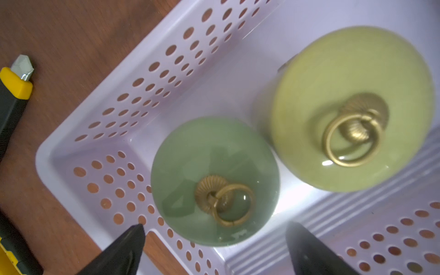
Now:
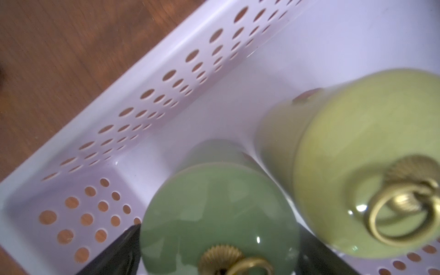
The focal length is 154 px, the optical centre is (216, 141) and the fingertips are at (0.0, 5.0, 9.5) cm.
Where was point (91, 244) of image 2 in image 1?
[113, 197]
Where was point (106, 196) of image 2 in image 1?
[123, 164]
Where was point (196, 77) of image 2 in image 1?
[194, 56]
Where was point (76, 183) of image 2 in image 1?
[99, 150]
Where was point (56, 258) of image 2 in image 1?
[87, 201]
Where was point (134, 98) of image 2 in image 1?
[143, 69]
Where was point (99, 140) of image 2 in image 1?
[117, 108]
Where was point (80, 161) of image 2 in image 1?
[102, 129]
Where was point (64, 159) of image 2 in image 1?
[91, 122]
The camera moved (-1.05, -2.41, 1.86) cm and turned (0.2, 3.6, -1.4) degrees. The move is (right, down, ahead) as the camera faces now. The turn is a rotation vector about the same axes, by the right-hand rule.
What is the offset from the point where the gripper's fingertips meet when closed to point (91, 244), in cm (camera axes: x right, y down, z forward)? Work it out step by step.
In image 1: (113, 197)
Lens distortion: small
Without the rotation = (113, 197) rotated by (-0.2, -3.6, 1.4) degrees = (97, 197)
Disparity in y = 197 − 244 = -47 px
Pixels from centre = 197 − 141 = 56 px
Depth = (focal length × move down − pixels from centre × move ahead) ÷ disparity = (154 × (-2.41) − 56 × 1.86) ÷ (-47) = (-371.14 − 104.16) ÷ (-47) = -475.3 ÷ (-47) = 10.1 cm
Right of the camera ≈ -8.2 cm
Down from the camera ≈ 6.3 cm
Offset = (right, down, depth) − fingertips = (-8.2, 6.3, 10.1) − (0.0, 5.0, 9.5) = (-8.2, 1.3, 0.6) cm
If I closed now, would that point be between the fingertips? no
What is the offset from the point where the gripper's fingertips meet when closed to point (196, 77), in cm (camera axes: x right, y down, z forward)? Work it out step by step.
In image 1: (194, 56)
Lens distortion: small, but non-square pixels can throw off triangulation
Depth by eye ≈ 10.7 cm
Right of the camera ≈ -1.4 cm
Down from the camera ≈ -4.1 cm
Offset = (right, down, depth) − fingertips = (-1.4, -4.1, 10.7) − (0.0, 5.0, 9.5) = (-1.4, -9.1, 1.2) cm
If I closed now, would that point be between the fingertips? no
